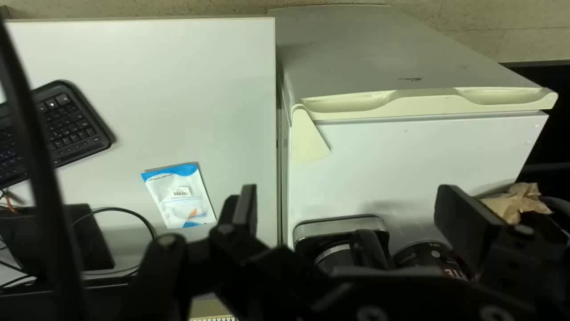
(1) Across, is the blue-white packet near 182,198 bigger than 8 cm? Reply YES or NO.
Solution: YES
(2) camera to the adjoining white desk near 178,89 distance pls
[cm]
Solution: About 68.6 cm
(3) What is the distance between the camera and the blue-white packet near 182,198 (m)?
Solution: About 0.857 m
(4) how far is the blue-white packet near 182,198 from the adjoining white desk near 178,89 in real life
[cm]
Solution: About 30.4 cm
